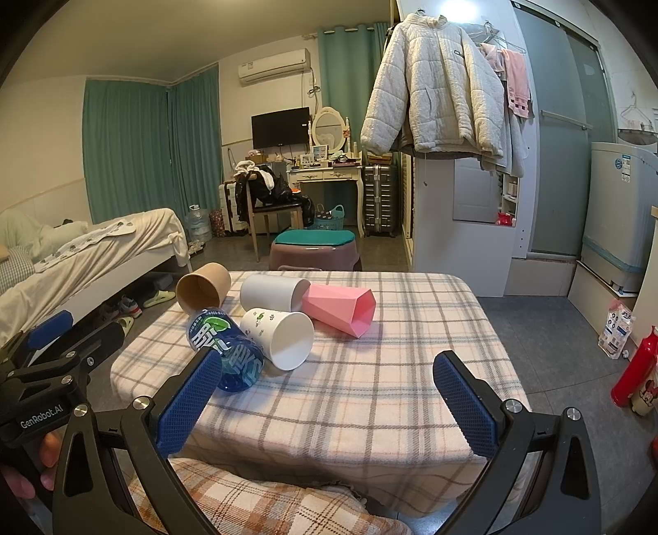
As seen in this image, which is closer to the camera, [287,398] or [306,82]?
[287,398]

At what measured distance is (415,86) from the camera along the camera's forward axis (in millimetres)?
797

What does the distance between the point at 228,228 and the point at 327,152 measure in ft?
4.859

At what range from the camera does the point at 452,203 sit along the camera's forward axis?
1165mm

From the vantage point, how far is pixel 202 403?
84 mm

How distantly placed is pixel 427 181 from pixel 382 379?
44.86 inches

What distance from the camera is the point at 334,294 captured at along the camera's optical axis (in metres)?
0.355

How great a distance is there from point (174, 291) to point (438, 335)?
1859 millimetres

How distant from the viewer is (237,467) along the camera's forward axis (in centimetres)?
23.4

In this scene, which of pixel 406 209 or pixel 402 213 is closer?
pixel 406 209

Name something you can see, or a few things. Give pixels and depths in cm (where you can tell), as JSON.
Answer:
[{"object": "blue bottle", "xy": [226, 352], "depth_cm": 23.9}, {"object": "brown paper cup", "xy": [204, 287]}, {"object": "teal cushion", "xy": [314, 238], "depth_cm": 96.6}, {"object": "red bottle", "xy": [635, 368]}, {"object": "pink faceted cup", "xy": [341, 310], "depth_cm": 33.6}, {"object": "plain white cup", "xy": [274, 291], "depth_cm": 36.7}]

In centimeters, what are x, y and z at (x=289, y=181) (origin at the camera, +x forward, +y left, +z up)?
(245.1, 40.1, 97.1)

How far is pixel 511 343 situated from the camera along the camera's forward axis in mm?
949

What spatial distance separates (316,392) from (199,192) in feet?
12.459

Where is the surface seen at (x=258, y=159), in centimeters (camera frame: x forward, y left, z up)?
(252.8, 77.6, 128.8)

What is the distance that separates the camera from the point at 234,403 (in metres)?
0.249

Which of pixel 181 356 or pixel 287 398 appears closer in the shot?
pixel 287 398

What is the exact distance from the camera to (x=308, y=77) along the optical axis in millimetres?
2274
